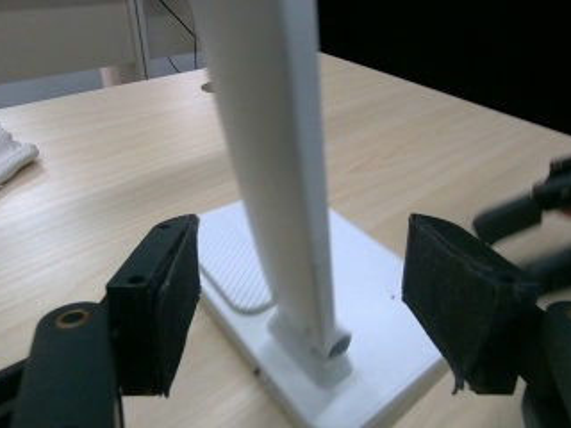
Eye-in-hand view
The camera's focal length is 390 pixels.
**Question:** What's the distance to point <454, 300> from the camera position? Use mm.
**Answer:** 80 mm.

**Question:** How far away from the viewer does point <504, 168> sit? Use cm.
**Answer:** 39.2 cm.

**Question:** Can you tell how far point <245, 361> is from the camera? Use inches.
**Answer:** 8.2 in.

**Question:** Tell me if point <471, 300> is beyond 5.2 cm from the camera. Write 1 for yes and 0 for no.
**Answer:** 1

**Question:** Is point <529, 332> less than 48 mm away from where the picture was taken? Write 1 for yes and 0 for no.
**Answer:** 0

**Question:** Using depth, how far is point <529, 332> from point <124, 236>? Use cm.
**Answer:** 26.6 cm.

